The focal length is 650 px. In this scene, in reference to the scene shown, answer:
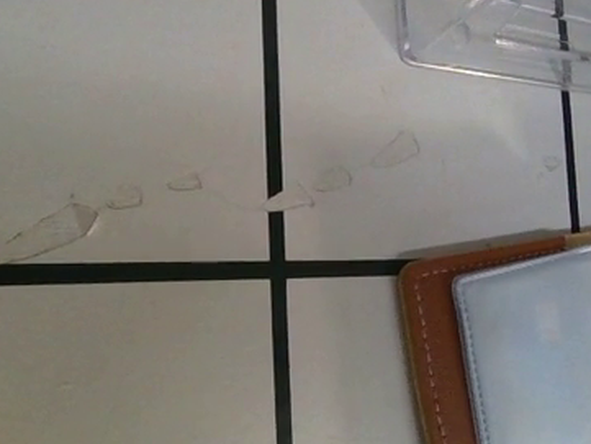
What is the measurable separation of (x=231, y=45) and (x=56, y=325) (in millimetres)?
70

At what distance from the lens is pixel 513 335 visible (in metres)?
0.164

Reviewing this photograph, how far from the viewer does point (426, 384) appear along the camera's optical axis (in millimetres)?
154

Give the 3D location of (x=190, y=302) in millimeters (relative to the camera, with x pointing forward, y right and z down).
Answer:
(134, -21, 17)

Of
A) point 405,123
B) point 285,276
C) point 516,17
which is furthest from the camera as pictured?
point 516,17

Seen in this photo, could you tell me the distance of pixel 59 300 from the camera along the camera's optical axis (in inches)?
4.80

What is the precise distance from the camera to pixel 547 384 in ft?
0.544

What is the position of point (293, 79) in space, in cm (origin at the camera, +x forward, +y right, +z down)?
(15.1, 0.0, -3.3)

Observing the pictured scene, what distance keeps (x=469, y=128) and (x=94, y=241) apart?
0.338ft

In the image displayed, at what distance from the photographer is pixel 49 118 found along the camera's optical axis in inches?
4.93

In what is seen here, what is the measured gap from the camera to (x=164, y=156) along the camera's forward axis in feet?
0.442

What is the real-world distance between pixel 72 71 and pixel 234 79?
34mm

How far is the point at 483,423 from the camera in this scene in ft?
0.508

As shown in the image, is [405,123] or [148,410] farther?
[405,123]

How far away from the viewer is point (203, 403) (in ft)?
0.434

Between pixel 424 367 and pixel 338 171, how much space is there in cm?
5.2

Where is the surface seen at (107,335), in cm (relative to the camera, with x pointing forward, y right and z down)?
(12.5, -3.6, 2.2)

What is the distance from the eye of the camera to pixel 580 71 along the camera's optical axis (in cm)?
19.9

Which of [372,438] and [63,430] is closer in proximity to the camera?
[63,430]

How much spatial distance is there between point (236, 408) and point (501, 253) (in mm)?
83

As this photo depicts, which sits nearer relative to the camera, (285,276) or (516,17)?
(285,276)

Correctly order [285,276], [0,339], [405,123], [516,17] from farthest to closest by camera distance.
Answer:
[516,17]
[405,123]
[285,276]
[0,339]

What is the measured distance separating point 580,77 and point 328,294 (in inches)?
4.45
